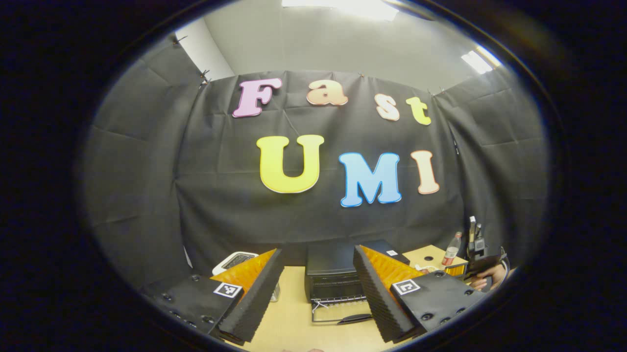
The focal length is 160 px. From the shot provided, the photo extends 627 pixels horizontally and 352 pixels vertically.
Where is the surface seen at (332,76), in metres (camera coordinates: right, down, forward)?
(0.132, -0.808, 0.856)

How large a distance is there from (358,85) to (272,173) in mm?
858

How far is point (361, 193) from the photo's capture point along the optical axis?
806mm

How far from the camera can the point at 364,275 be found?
9.8cm

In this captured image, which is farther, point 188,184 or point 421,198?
point 421,198

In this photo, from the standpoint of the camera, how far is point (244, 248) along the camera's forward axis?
699mm

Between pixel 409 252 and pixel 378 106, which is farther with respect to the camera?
pixel 378 106

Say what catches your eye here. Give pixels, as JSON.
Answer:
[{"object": "bar handle", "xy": [353, 319]}]

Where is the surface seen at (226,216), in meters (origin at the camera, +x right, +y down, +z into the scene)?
(-0.451, 0.223, 0.700)

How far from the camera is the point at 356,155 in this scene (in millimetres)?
805

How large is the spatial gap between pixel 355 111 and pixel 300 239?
87.3 centimetres

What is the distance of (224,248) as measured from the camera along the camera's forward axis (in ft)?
2.228

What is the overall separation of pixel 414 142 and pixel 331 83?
697 millimetres

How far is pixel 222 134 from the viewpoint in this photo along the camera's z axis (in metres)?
0.748

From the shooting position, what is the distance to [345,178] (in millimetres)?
799

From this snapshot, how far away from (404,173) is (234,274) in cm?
95.5

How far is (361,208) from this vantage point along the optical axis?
31.01 inches
